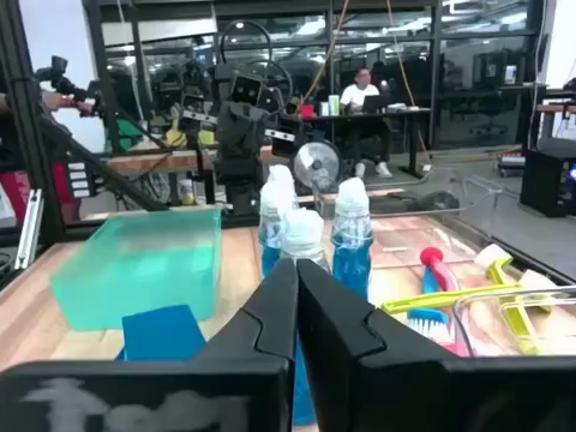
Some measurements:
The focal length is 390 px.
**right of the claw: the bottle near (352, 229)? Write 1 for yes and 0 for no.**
1

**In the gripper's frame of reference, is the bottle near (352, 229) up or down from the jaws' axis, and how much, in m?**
0.080 m down

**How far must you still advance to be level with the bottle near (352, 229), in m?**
around 0.230 m

